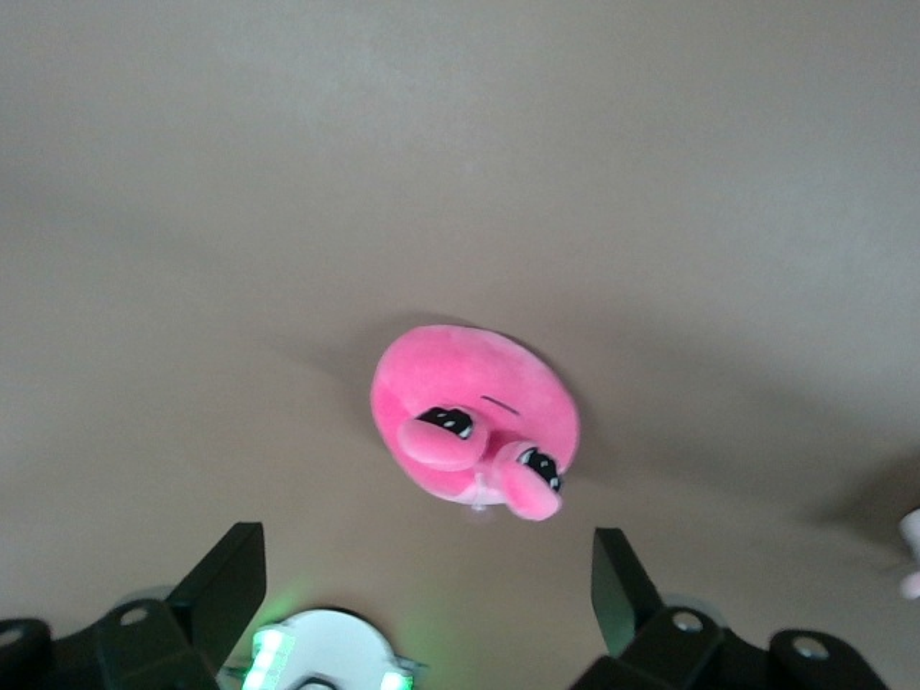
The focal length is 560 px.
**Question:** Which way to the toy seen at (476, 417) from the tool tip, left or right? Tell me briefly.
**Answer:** Right.

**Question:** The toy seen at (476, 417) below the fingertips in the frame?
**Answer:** No.

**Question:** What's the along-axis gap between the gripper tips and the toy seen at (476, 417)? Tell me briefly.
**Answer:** Close to 25 centimeters.

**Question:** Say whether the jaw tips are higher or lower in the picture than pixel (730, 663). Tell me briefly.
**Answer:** In the picture, the jaw tips appear higher than pixel (730, 663).

